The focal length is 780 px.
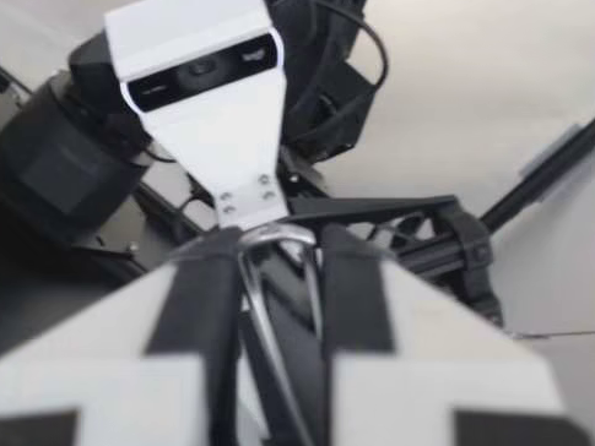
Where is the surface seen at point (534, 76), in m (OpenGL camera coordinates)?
(0.293, 0.182, -0.985)

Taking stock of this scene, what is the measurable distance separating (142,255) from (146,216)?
4.08 inches

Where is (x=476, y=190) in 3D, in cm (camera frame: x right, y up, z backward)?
(23.8, 4.3, -105.0)

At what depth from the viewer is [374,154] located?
1057mm

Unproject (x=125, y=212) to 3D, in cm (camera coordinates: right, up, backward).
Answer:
(-18.6, 1.1, -84.3)

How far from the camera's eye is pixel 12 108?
32.41 inches

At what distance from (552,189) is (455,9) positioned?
248mm

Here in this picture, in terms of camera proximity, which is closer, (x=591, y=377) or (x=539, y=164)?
(x=591, y=377)

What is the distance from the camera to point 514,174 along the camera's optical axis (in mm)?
1034

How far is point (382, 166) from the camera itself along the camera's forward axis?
3.483 ft

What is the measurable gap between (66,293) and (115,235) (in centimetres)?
11.8

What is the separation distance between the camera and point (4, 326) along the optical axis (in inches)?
22.69

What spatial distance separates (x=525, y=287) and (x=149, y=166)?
457 millimetres

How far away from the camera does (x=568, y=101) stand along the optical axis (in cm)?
99.2

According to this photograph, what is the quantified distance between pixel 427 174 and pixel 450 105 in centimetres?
9.7

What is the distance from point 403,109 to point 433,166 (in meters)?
0.09

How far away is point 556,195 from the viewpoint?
92.5 centimetres

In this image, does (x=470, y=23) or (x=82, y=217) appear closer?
(x=82, y=217)

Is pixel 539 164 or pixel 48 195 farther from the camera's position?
pixel 539 164

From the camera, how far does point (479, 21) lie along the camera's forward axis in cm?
96.8

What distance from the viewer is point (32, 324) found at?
1.988 ft
